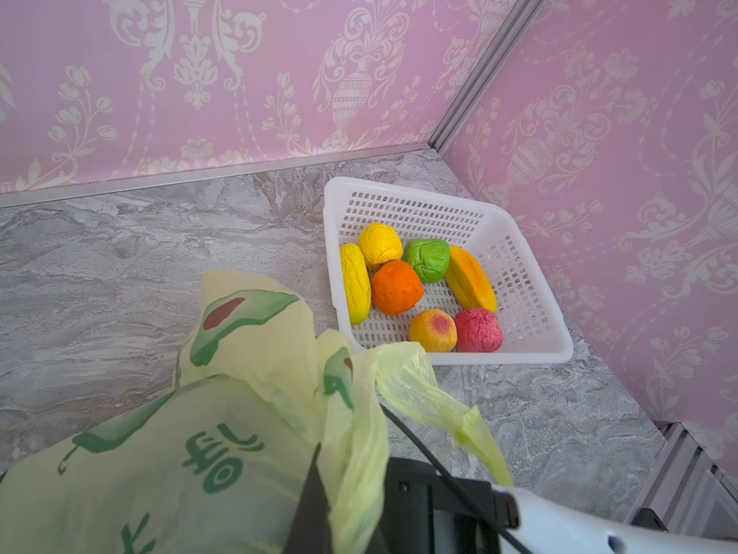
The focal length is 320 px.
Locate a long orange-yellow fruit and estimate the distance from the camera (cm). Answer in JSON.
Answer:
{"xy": [471, 279], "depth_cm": 55.2}

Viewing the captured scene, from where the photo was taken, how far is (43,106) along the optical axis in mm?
338

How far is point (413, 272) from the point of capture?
47.8cm

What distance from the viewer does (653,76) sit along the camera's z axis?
1.845ft

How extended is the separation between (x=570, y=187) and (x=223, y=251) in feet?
2.19

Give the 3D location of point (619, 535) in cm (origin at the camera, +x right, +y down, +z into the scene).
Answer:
(9.6, 9.3, 13.8)

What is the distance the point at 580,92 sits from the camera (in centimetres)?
63.4

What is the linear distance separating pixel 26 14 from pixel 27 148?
6.04 inches

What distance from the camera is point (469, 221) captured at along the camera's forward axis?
0.59 metres

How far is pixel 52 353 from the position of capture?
0.31 metres

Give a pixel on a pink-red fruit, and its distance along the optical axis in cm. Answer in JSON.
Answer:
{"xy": [478, 331], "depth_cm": 48.5}

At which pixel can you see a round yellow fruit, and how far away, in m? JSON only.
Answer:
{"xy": [379, 244], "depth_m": 0.491}

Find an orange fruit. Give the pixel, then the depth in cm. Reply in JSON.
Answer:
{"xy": [397, 288], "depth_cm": 46.3}

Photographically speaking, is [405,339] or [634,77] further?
[634,77]

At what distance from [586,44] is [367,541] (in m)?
0.79

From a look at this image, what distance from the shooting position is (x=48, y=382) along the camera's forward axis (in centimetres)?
30.1

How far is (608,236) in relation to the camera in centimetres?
66.6

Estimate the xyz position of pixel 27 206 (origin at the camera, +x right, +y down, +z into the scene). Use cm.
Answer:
(-44.1, -8.4, 37.0)

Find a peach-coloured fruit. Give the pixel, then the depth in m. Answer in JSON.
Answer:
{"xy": [433, 331], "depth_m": 0.460}

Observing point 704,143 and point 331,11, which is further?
point 704,143

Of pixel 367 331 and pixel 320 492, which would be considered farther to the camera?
pixel 367 331

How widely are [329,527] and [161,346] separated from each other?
15.04 inches

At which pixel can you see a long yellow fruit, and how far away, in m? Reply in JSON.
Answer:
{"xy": [355, 284], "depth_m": 0.457}
